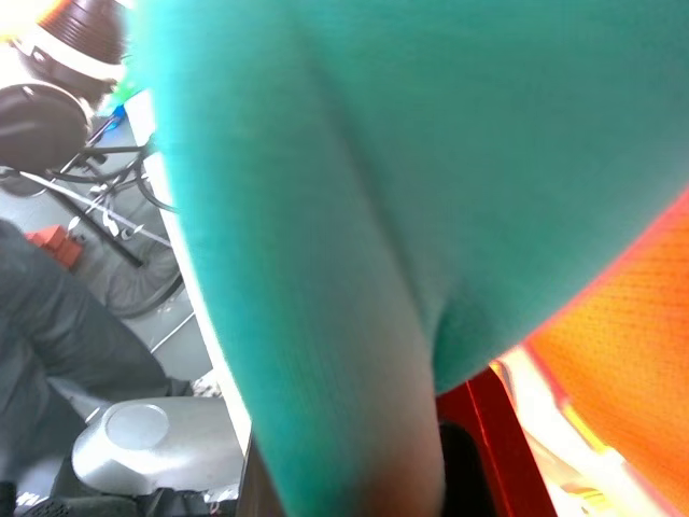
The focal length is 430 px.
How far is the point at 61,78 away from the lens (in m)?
0.24

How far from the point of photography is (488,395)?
0.07m

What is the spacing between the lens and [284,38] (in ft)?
0.17

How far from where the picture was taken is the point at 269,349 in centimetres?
5.4

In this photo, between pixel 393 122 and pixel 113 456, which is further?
pixel 113 456

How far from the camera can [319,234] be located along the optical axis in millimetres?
54

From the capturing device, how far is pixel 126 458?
385 millimetres

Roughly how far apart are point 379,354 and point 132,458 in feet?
1.37

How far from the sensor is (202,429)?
429mm

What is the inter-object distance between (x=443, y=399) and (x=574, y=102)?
47 millimetres

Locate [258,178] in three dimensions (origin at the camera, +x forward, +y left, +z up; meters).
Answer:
(0.053, 0.010, 0.010)

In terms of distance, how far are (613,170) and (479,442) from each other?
0.04 meters

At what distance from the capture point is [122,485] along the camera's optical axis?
1.278ft

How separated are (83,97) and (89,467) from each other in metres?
0.33

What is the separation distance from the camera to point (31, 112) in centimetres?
24.0

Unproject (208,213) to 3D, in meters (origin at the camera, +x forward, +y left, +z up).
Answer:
(0.053, 0.016, 0.006)

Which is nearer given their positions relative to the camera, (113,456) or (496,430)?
(496,430)

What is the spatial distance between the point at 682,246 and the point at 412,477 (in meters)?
0.09

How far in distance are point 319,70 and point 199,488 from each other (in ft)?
1.51

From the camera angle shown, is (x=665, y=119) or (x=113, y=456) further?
(x=113, y=456)

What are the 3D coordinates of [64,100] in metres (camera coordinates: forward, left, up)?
(0.245, 0.160, 0.092)
